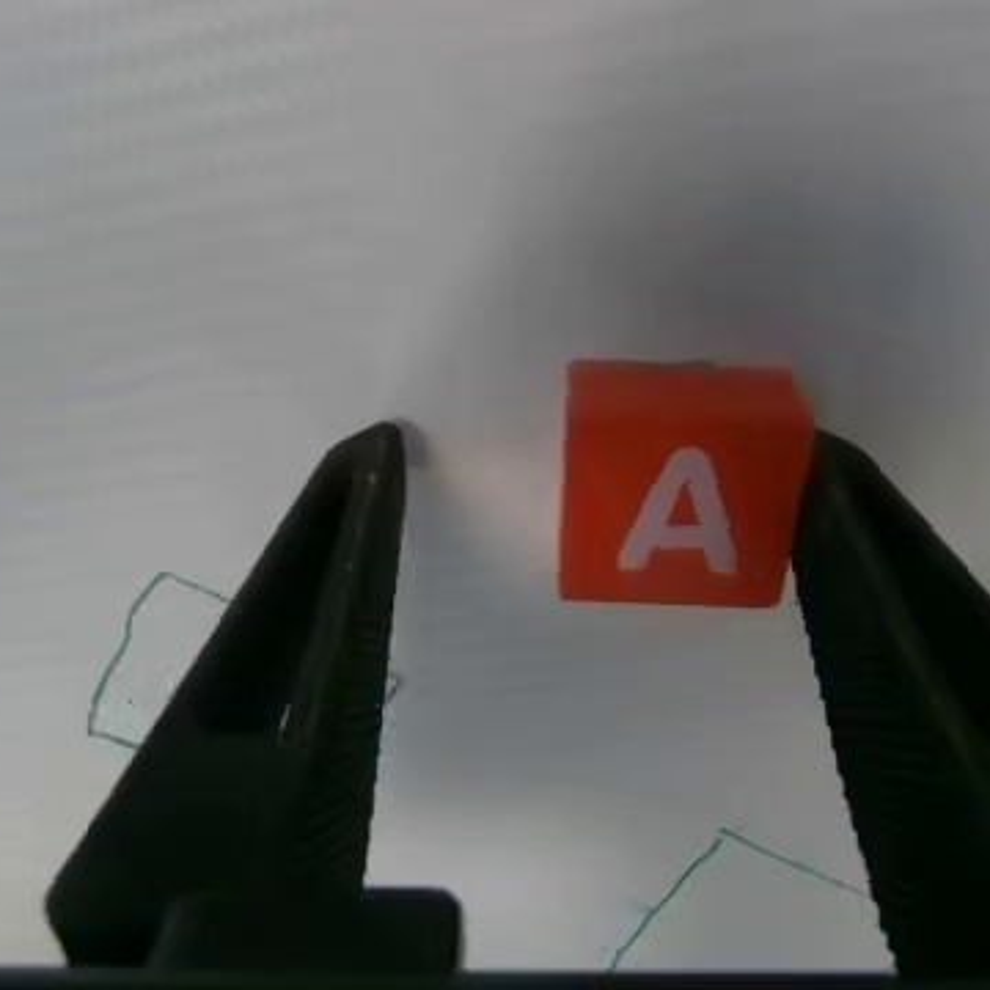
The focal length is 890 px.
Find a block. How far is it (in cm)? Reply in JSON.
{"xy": [688, 438], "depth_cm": 10.4}
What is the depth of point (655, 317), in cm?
11.6
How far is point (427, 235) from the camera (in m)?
0.11
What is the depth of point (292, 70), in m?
0.10
